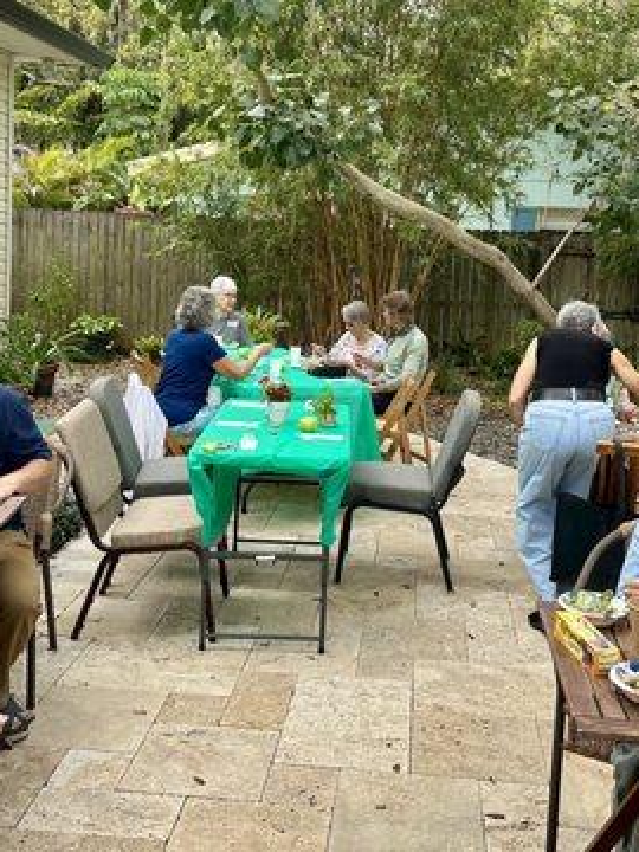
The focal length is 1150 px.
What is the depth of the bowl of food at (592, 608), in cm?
281.4
